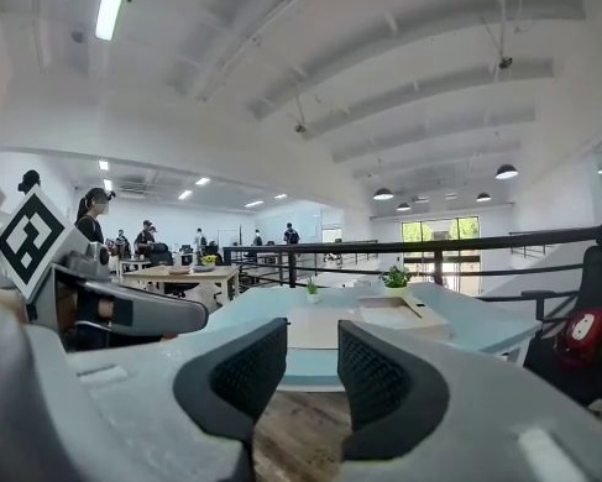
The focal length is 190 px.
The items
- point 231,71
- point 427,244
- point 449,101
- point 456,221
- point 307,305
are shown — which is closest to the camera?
point 307,305

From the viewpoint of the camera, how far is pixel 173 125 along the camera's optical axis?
2394 mm

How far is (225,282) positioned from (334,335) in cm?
154.3

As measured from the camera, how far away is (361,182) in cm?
676.4

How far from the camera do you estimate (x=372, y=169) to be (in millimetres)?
5877

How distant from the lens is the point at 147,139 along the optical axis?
213.9 centimetres

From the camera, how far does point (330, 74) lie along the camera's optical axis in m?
2.22

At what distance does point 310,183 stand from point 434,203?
4.58 m

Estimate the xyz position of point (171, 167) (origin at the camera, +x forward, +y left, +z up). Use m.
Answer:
(2.459, 2.000, 1.100)

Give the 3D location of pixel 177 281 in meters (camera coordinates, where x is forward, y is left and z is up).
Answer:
(1.745, 1.272, -0.420)

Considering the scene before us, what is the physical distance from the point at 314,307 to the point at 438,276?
0.92 meters

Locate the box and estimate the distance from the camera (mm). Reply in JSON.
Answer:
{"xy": [403, 317], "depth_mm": 621}

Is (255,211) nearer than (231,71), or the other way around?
(231,71)

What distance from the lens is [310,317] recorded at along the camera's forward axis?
73.5 centimetres

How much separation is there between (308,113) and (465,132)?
4.00 metres

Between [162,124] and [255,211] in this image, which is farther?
[255,211]

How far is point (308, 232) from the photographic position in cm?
583.0

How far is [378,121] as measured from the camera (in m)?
3.74
